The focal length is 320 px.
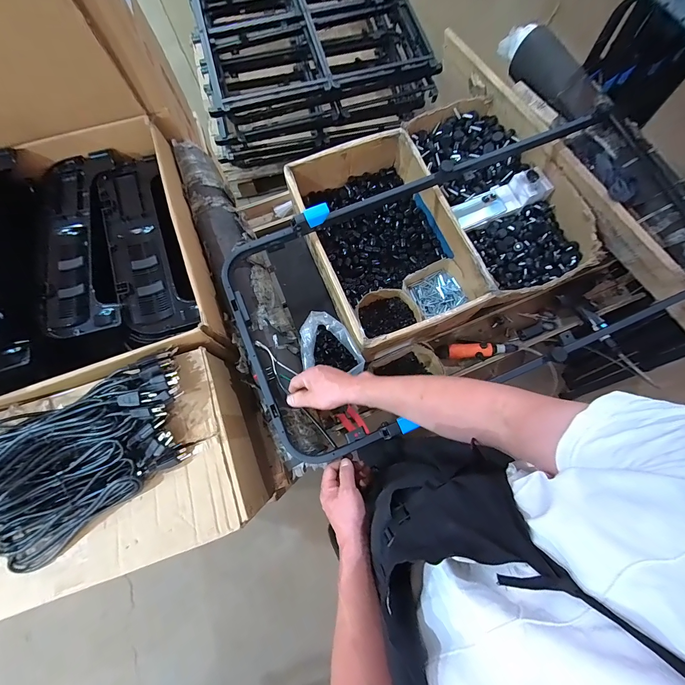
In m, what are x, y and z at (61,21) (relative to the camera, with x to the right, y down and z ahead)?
(-0.505, -0.576, 0.568)

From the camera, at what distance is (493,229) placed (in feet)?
2.953

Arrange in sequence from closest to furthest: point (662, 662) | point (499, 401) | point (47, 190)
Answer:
point (662, 662), point (499, 401), point (47, 190)

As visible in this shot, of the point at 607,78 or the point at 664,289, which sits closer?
the point at 664,289

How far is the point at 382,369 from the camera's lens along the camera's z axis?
0.885 metres

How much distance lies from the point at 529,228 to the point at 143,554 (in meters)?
1.141

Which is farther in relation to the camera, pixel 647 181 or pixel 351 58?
pixel 351 58

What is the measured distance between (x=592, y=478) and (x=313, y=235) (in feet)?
2.205

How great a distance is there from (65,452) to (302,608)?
1.355 metres

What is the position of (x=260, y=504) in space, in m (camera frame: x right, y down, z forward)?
(-0.165, 0.326, 0.638)

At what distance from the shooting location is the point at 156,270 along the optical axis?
724 mm

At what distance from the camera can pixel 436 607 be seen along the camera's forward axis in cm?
29.8

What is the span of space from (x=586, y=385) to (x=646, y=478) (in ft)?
4.735

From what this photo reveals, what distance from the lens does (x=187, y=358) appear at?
24.47 inches

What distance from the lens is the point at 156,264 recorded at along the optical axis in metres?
0.730

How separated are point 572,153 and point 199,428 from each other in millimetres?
1123

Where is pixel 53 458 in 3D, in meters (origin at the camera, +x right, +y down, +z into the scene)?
(-0.484, 0.194, 0.530)

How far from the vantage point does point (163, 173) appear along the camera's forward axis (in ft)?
2.351

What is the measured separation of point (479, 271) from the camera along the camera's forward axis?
75.5cm

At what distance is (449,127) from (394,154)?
0.214 metres

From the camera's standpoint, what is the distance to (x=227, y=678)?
1250 millimetres

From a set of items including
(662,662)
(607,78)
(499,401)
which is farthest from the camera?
(607,78)

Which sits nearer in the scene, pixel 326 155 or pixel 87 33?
pixel 87 33
